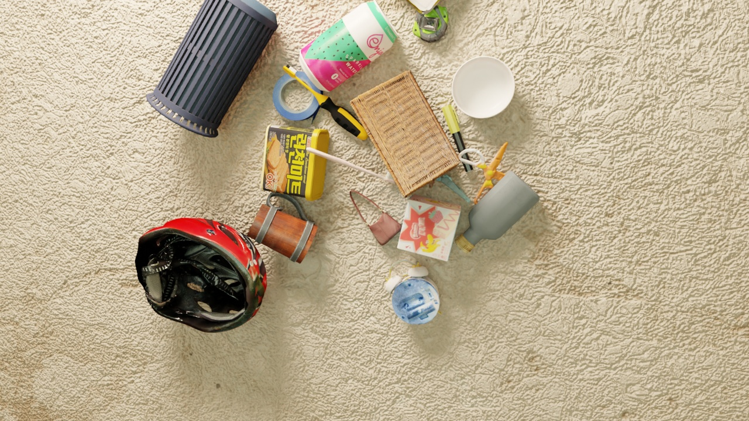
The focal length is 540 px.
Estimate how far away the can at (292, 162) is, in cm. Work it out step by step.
Edge pixels: (295, 127), (295, 196)
Physical size ≈ 12.9 cm
Size in pixels = 196 - 127 = 69 px
Distance from the camera = focal length * physical size / size in pixels = 540 * 12.9 / 69 = 101.0 cm
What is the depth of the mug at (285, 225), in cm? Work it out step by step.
Edge pixels: (257, 212), (312, 241)
Physical size ≈ 11.7 cm
Size in pixels = sqrt((312 - 257)^2 + (241 - 212)^2) = 62 px
Distance from the camera = focal length * physical size / size in pixels = 540 * 11.7 / 62 = 101.9 cm
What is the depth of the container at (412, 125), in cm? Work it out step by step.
Edge pixels: (379, 84), (433, 181)
Physical size ≈ 19.2 cm
Size in pixels = sqrt((433 - 379)^2 + (181 - 84)^2) = 111 px
Distance from the camera = focal length * physical size / size in pixels = 540 * 19.2 / 111 = 93.4 cm
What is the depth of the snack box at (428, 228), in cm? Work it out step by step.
Edge pixels: (435, 200), (422, 255)
Physical size ≈ 10.1 cm
Size in pixels = sqrt((435 - 422)^2 + (255 - 200)^2) = 57 px
Distance from the camera = focal length * physical size / size in pixels = 540 * 10.1 / 57 = 95.7 cm
